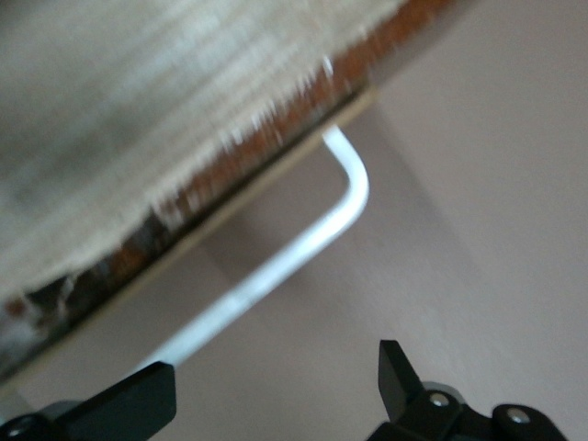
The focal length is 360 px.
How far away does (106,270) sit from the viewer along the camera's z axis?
188mm

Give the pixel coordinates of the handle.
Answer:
(276, 267)

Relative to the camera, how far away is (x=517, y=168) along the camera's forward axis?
0.288m

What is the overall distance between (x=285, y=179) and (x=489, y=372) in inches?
8.96

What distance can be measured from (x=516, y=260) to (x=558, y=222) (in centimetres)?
4.6

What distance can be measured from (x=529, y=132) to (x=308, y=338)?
0.805 feet

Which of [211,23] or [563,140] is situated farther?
[563,140]

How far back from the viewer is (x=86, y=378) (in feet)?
0.912

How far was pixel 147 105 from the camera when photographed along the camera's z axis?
0.780ft

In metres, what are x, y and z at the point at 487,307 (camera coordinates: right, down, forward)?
(0.155, 0.067, 0.287)

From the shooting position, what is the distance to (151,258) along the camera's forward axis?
18.9cm

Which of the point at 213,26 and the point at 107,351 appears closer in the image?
the point at 213,26

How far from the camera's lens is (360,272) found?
285mm

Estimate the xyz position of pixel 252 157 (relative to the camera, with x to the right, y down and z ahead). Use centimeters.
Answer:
(-2.1, -3.2, 17.1)

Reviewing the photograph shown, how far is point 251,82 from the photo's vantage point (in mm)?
241

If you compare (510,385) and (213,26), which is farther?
(510,385)

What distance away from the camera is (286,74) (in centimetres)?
24.2

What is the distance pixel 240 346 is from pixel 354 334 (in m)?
0.091
